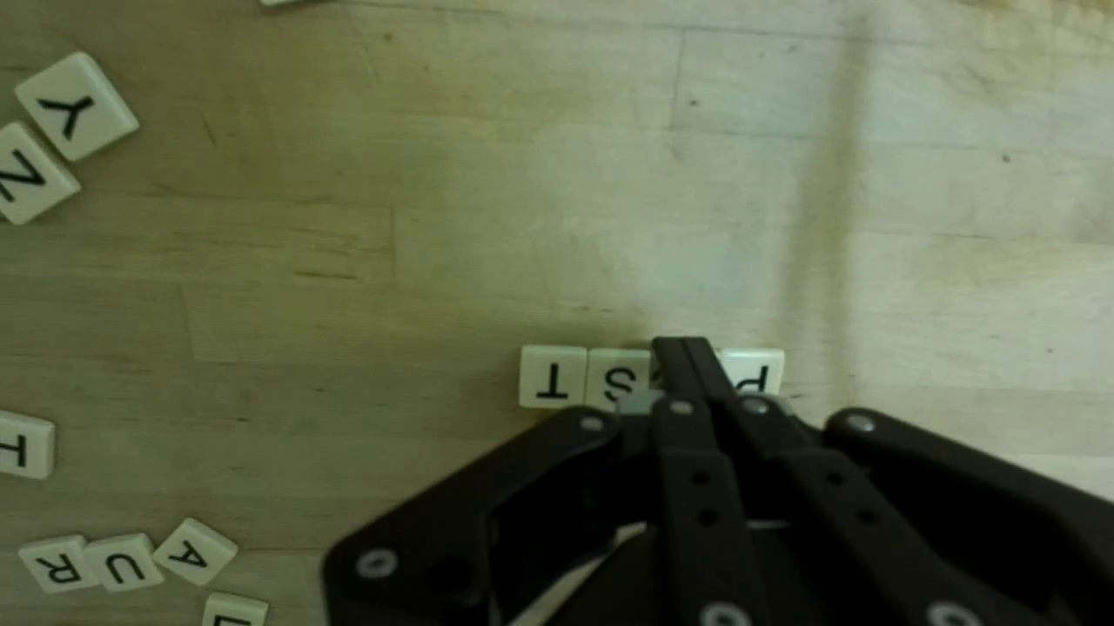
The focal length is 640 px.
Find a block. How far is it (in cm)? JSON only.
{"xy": [195, 552], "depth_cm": 19.9}
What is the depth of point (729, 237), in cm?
17.1
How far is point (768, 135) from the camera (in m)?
0.160
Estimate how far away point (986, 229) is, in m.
0.173
